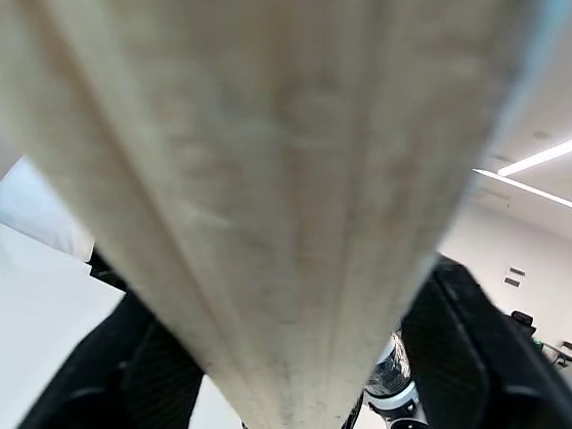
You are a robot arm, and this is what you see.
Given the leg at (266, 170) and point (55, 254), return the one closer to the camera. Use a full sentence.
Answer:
In the depth comparison of the leg at (266, 170) and point (55, 254), the closer one is the leg at (266, 170).
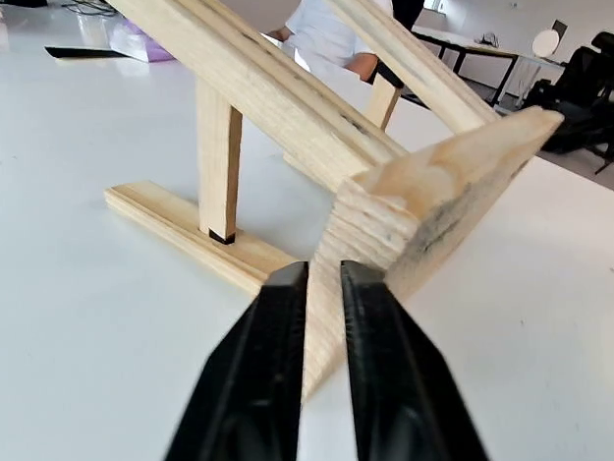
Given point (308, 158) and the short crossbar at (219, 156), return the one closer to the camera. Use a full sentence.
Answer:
In the depth comparison of point (308, 158) and the short crossbar at (219, 156), the closer one is point (308, 158).
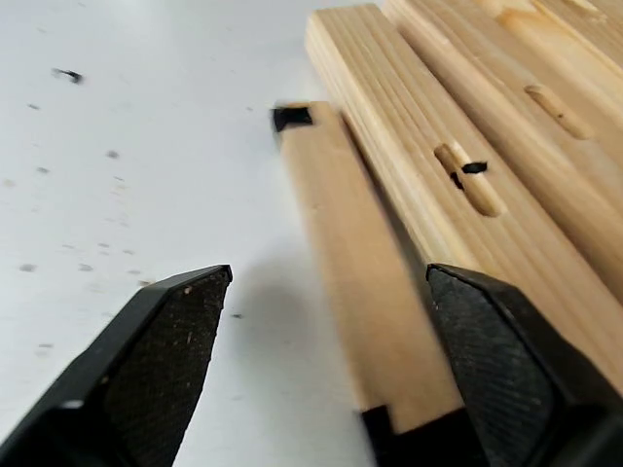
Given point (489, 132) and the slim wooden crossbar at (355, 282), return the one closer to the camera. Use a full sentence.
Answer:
In the depth comparison of point (489, 132) and the slim wooden crossbar at (355, 282), the closer one is the slim wooden crossbar at (355, 282).
